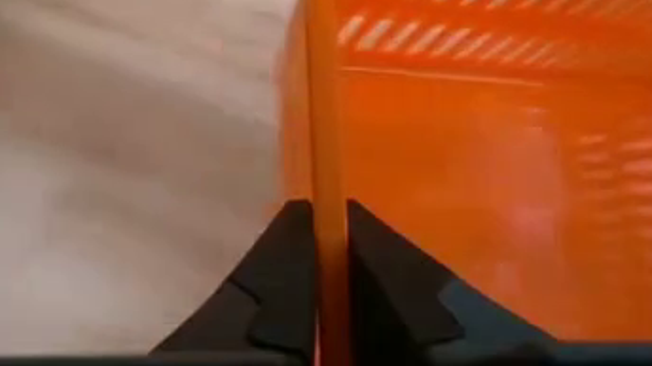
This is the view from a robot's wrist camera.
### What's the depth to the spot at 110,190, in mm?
187 mm

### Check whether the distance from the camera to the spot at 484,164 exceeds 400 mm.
no

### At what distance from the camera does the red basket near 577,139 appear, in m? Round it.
0.20 m

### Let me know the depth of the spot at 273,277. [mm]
76 mm

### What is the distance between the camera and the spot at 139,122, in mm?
191 mm

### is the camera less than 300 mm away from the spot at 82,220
yes

